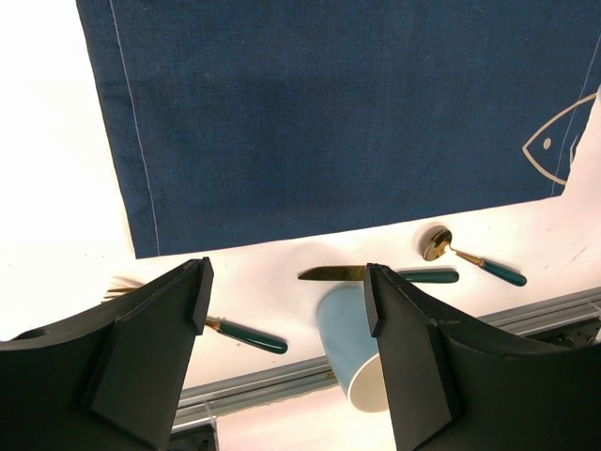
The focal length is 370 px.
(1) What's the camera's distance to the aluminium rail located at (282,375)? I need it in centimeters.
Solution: 41.8
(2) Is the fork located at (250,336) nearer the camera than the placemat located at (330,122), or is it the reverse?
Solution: placemat
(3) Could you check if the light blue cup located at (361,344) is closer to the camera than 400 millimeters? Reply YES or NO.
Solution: YES.
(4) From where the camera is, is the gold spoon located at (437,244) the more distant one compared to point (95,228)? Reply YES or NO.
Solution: YES.
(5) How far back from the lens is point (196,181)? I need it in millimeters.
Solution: 286
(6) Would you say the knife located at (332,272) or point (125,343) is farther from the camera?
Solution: knife located at (332,272)
